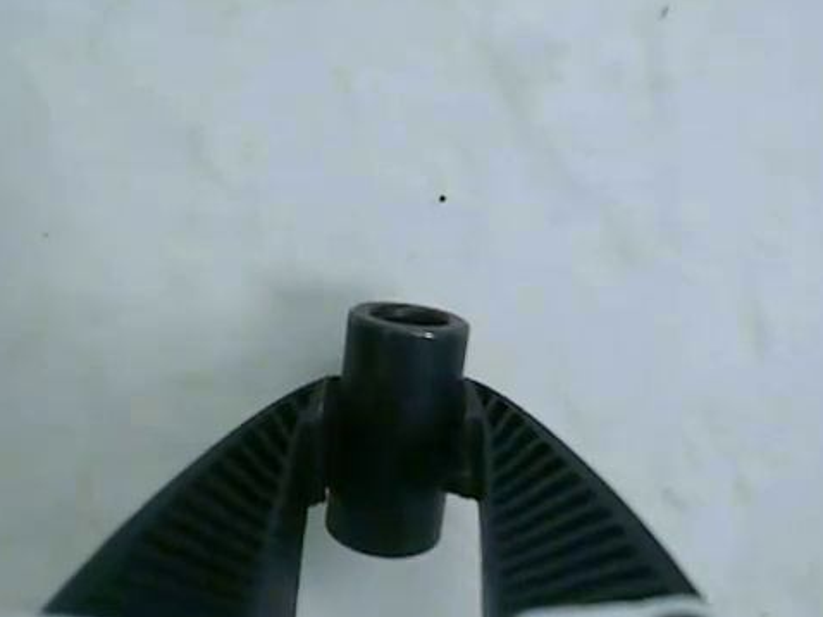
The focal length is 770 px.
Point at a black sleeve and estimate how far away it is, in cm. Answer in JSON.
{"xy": [396, 424], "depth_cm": 11.5}
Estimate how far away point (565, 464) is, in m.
0.10
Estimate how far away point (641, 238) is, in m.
0.14
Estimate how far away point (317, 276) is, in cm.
13.4
